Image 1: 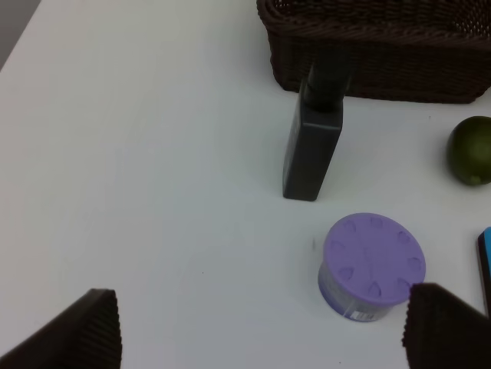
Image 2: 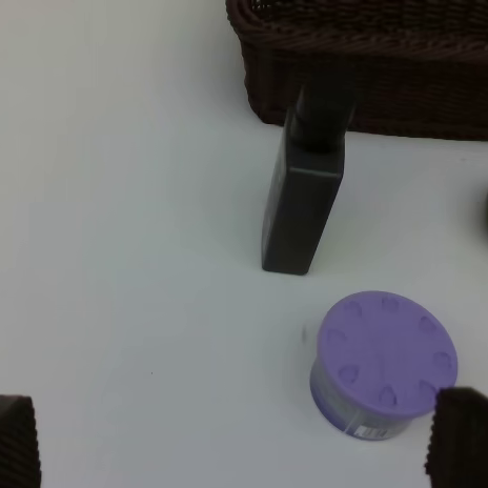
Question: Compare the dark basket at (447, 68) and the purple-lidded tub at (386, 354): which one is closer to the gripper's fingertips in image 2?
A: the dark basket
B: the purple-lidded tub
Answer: B: the purple-lidded tub

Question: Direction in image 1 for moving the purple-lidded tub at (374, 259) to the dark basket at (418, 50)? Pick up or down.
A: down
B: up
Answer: B: up

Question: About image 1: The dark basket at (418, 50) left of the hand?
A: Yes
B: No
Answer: B: No

